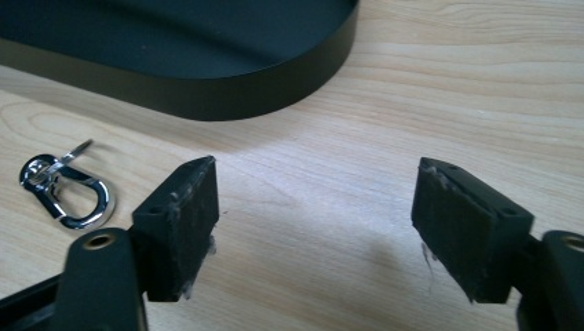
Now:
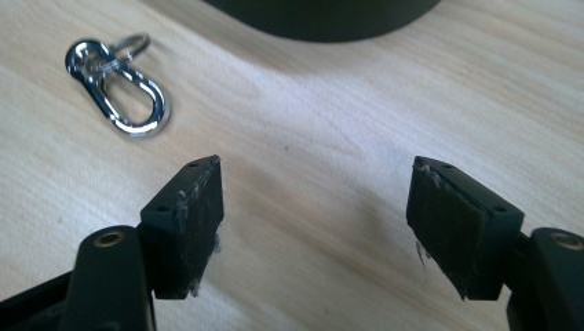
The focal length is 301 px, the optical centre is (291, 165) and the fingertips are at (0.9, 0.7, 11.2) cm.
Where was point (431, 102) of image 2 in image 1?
[352, 145]
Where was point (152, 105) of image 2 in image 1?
[97, 198]
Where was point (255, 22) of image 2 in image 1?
[189, 113]
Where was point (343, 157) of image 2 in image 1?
[279, 209]
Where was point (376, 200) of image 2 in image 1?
[318, 243]
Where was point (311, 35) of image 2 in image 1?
[239, 113]
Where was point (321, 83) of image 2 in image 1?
[251, 150]
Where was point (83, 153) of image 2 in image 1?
[32, 258]
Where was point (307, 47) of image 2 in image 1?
[235, 124]
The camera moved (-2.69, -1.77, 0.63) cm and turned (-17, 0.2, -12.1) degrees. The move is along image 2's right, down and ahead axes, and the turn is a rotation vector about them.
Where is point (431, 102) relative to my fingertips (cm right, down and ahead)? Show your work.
Same point in image 1: (352, 145)
Lens distortion: small
With the camera's turn undone = (352, 145) rotated by (17, -0.2, 12.1) degrees = (367, 66)
Parallax in x = 367 - 431 = -64 px
Pixels from centre = 367 - 291 = 76 px
Depth = (focal length · move right - pixels from centre · move ahead) / parallax = (301 · (-2.69) - 76 · 0.63) / (-64) = (-809.69 - 47.88) / (-64) = -857.57 / (-64) = 13.4 cm
Right of the camera = (x - centre x) · depth / focal length = (431 - 291) · 13.4 / 301 = 6.2 cm
Down from the camera = (y - centre y) · depth / focal length = (102 - 165) · 13.4 / 301 = -2.8 cm
Offset = (right, down, depth) - fingertips = (6.2, -2.8, 13.4) - (0.9, 0.7, 11.2) = (5.3, -3.5, 2.2) cm
Would closing now pinch that exact spot? no
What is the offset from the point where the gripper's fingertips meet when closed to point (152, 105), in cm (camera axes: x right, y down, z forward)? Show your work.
Same point in image 1: (97, 198)
Lens distortion: small
With the camera's turn undone = (97, 198) rotated by (17, -0.2, 12.1) degrees = (96, 65)
Parallax in x = 96 - 152 = -56 px
Pixels from centre = 96 - 291 = -195 px
Depth = (focal length · move right - pixels from centre · move ahead) / parallax = (301 · (-2.69) - (-195) · 0.63) / (-56) = (-809.69 - (-122.85)) / (-56) = -686.84 / (-56) = 12.3 cm
Right of the camera = (x - centre x) · depth / focal length = (152 - 291) · 12.3 / 301 = -5.7 cm
Down from the camera = (y - centre y) · depth / focal length = (105 - 165) · 12.3 / 301 = -2.5 cm
Offset = (right, down, depth) - fingertips = (-5.7, -2.5, 12.3) - (0.9, 0.7, 11.2) = (-6.6, -3.2, 1.1) cm
Would closing now pinch that exact spot? no
